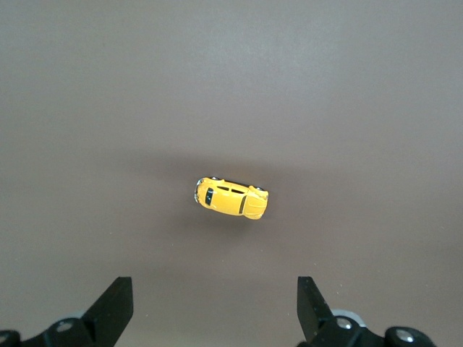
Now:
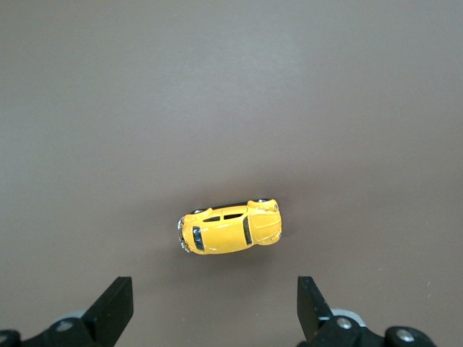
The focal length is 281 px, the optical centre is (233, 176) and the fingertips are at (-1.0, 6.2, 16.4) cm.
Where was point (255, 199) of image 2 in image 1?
[254, 186]
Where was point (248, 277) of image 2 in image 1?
[228, 234]
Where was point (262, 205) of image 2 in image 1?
[258, 192]
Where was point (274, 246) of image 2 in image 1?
[253, 221]
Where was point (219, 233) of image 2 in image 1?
[223, 199]
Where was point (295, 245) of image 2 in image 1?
[268, 226]
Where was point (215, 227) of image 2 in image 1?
[222, 193]
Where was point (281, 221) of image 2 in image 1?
[266, 207]
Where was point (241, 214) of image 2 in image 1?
[243, 192]
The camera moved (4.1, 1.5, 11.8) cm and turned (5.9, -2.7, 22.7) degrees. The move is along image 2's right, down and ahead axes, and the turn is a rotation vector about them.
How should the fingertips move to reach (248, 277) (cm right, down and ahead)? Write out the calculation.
Same point in image 1: (228, 234)
Lens distortion: small
Corrected for the turn = (228, 234) rotated by (-5.9, 2.7, -22.7) degrees = (270, 259)
Disparity in x = 270 - 248 = 22 px
Pixels from centre = 270 - 233 = 37 px
Depth = (focal length * move right - pixels from centre * move ahead) / disparity = (281 * 4.1 - 37 * 11.8) / 22 = (1152.1 - 436.6) / 22 = 715.5 / 22 = 32.5 cm
Right of the camera = (x - centre x) * depth / focal length = (248 - 233) * 32.5 / 281 = 1.7 cm
Down from the camera = (y - centre y) * depth / focal length = (277 - 176) * 32.5 / 281 = 11.7 cm
From the fingertips = (right, down, depth) - fingertips = (1.7, 11.7, 32.5) - (-1.0, 6.2, 16.4) = (2.7, 5.5, 16.1) cm
Would closing now pinch that exact spot? no
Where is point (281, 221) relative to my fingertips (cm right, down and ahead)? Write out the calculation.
Same point in image 1: (266, 207)
Lens distortion: small, but the point shifts too little to triangulate reliably
Estimated depth ≈ 29.5 cm
Right of the camera = (x - centre x) * depth / focal length = (281 - 233) * 29.5 / 281 = 5.0 cm
Down from the camera = (y - centre y) * depth / focal length = (221 - 176) * 29.5 / 281 = 4.7 cm
From the fingertips = (right, down, depth) - fingertips = (5.0, 4.7, 29.5) - (-1.0, 6.2, 16.4) = (6.0, -1.5, 13.1) cm
Would closing now pinch that exact spot? no
